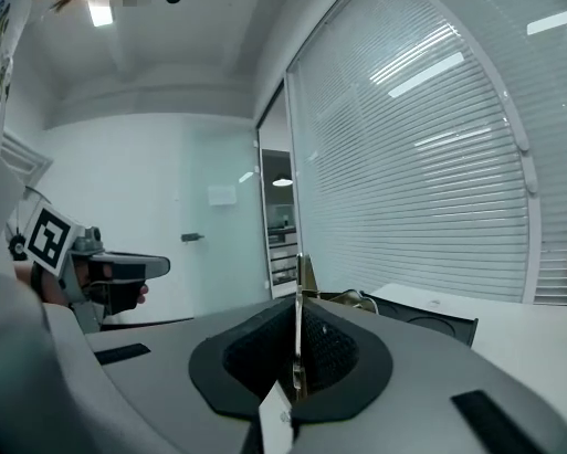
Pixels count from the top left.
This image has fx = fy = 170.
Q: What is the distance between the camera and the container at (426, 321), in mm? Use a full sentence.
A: Seen from the camera, the container at (426, 321) lies at a depth of 195 mm.
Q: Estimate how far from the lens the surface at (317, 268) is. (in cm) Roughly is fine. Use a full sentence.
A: Seen from the camera, the surface at (317, 268) lies at a depth of 97 cm.
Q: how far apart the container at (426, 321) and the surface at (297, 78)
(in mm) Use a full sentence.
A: The 3D distance between the container at (426, 321) and the surface at (297, 78) comes to 1489 mm.
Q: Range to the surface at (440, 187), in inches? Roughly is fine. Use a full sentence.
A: From the viewpoint of this photo, the surface at (440, 187) is 14 in away.
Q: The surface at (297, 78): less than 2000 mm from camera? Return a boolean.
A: true
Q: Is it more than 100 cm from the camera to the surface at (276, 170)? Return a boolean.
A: true
